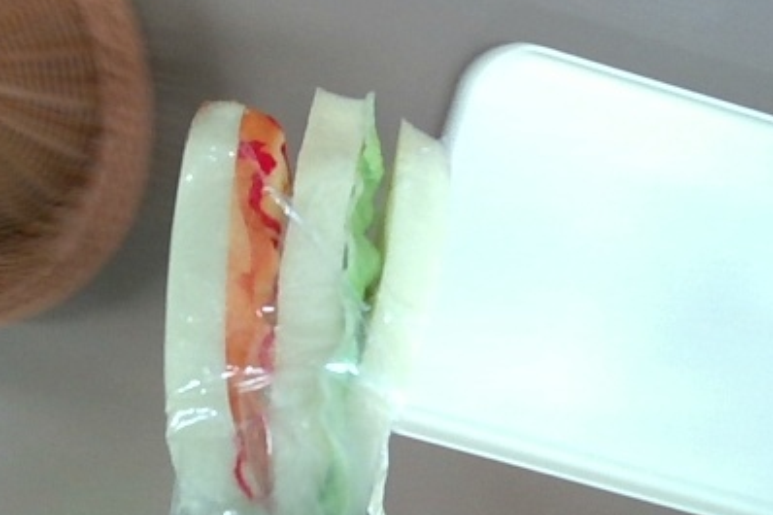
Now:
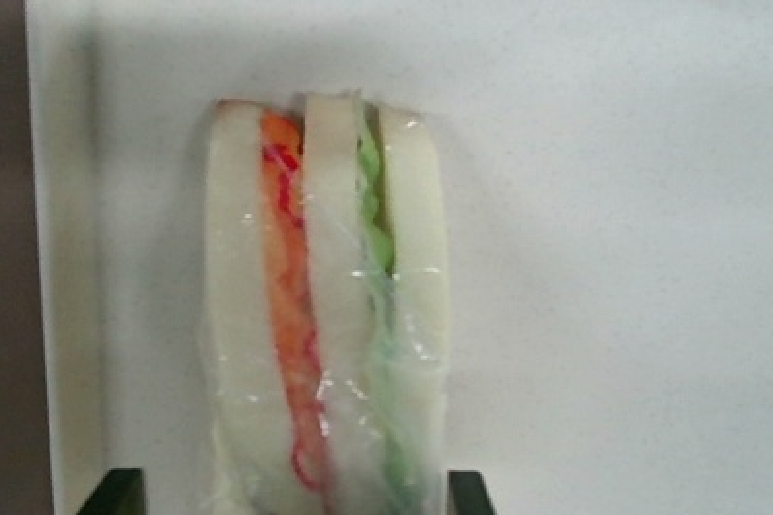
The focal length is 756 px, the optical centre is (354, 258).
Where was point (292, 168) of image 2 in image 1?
moved
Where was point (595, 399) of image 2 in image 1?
[641, 295]
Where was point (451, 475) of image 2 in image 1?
on the gripper
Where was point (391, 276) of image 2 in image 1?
moved
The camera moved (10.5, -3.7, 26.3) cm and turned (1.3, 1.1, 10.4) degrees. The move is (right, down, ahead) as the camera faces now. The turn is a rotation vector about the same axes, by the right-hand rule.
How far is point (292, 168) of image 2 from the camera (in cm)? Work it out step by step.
Match in image 1: it moved, so can't triangulate
Depth ≈ 16.5 cm
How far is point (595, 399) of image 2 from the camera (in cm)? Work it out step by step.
Match in image 1: (641, 295)
Lens distortion: small
With the camera's turn undone = (641, 295) rotated by (-1.3, -1.1, -10.4) degrees = (628, 261)
Parallax in y = 261 − 399 = -138 px
Pixels from centre = 261 − 258 = 3 px
Depth = (focal length × move down − pixels from centre × move ahead) / parallax = (756 × (-3.7) − 3 × 26.3) / (-138) = (-2797.2 − 78.9) / (-138) = -2876.1 / (-138) = 20.8 cm
